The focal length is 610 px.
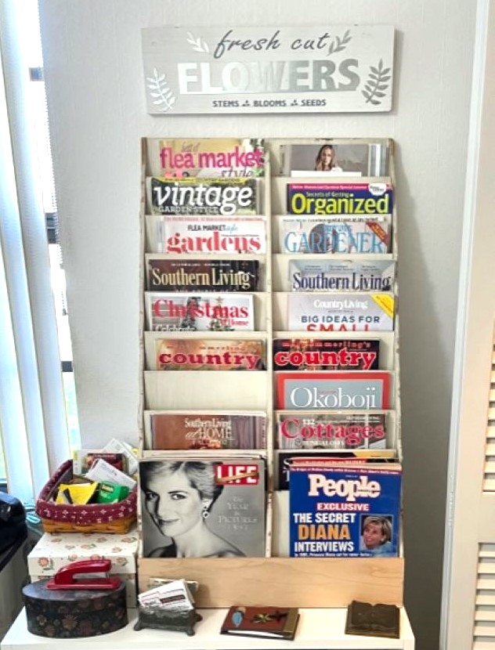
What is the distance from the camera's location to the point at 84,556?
1249mm

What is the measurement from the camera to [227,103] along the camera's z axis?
1329mm

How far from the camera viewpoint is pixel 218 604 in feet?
4.17

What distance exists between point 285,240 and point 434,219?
0.36 meters

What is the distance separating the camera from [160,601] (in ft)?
3.96

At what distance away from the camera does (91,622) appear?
1186mm

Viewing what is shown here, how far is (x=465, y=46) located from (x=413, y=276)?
509 millimetres

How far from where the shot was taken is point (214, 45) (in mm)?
1295

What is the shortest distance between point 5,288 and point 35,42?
1.91 feet

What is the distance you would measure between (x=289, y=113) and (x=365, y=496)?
2.75ft

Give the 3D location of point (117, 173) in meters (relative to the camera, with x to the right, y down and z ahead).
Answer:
(-0.30, -0.35, 1.39)

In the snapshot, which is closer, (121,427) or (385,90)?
(385,90)

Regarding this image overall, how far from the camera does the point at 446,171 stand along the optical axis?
137 cm

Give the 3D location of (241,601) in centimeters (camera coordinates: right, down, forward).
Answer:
(-1, 58, 127)

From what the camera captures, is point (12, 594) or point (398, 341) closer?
point (398, 341)

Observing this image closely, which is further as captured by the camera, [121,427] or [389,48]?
[121,427]

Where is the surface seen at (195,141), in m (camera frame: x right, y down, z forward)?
(-0.12, -0.41, 1.34)

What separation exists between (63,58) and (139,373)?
0.71 metres

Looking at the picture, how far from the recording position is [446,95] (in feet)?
4.37

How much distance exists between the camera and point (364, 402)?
132cm

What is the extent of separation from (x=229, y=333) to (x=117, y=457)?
0.44 metres
